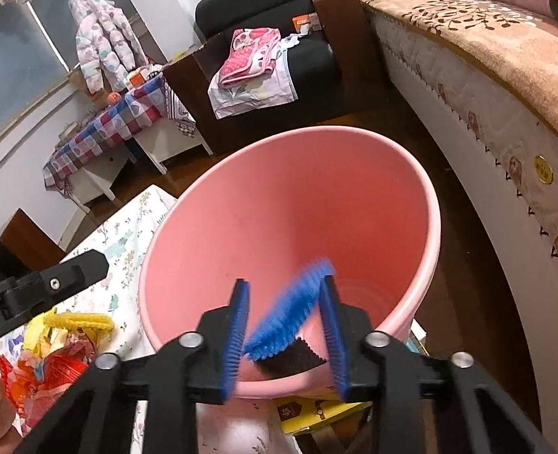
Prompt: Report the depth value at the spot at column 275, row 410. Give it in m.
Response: Somewhere near 0.273 m.

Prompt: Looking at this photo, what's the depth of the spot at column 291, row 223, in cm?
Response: It's 31.6 cm away.

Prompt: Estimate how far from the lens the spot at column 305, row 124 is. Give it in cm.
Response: It's roughly 123.1 cm from the lens.

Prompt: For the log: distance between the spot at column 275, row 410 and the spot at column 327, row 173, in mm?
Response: ~260 mm

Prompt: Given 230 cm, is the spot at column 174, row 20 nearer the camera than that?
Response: Yes.

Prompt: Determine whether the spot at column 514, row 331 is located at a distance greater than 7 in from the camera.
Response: Yes.

